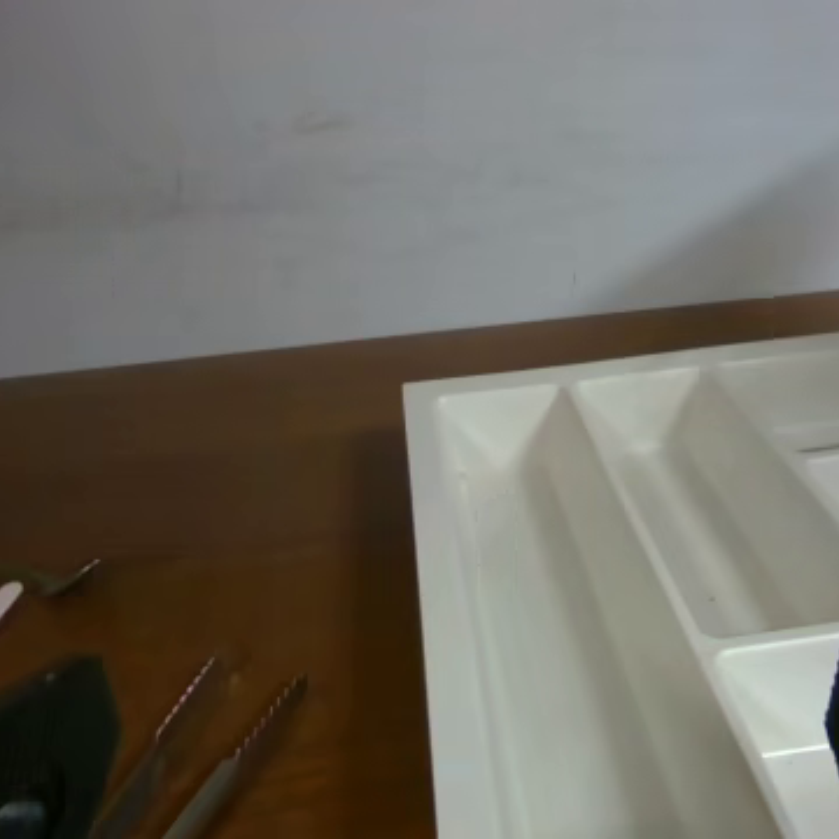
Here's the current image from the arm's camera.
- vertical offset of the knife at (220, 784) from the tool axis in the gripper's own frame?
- down by 169 millimeters
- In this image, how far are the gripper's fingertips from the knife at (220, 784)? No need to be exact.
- about 227 millimeters
